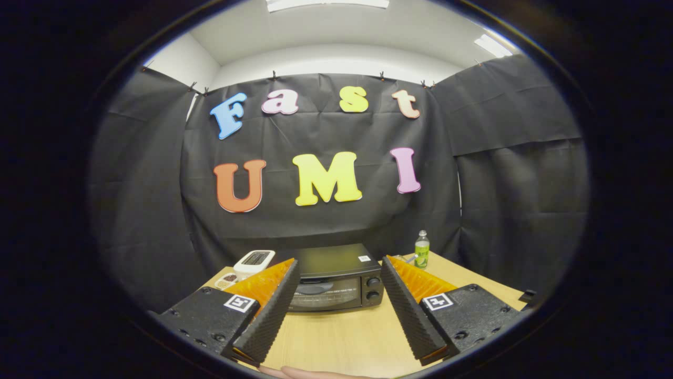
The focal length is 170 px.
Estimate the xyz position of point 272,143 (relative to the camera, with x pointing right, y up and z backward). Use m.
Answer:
(-0.384, 0.338, -0.874)

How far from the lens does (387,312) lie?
37.1 cm

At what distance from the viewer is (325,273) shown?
1.263 feet

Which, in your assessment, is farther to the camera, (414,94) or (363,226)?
(414,94)

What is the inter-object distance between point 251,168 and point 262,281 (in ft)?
2.890

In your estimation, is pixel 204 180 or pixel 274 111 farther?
pixel 274 111

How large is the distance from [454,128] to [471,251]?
1.006m

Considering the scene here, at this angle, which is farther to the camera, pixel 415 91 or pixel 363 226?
pixel 415 91

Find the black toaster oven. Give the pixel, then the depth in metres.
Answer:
[336,279], 0.368 metres

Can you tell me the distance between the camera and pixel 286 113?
912mm

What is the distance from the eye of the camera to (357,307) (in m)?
0.394

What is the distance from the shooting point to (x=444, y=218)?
0.957 metres

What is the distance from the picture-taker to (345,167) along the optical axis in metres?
0.929

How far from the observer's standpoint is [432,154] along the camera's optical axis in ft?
3.304

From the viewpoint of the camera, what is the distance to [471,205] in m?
0.888

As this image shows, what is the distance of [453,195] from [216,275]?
1.497m

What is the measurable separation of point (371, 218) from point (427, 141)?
0.722 meters

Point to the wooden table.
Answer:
(342, 337)

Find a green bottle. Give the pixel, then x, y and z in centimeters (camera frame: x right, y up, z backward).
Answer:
(422, 248), at (31.5, -23.1, -58.6)

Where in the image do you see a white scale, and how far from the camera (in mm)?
[254,260], 524 mm

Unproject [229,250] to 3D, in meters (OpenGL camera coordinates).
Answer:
(-0.598, -0.334, -0.741)
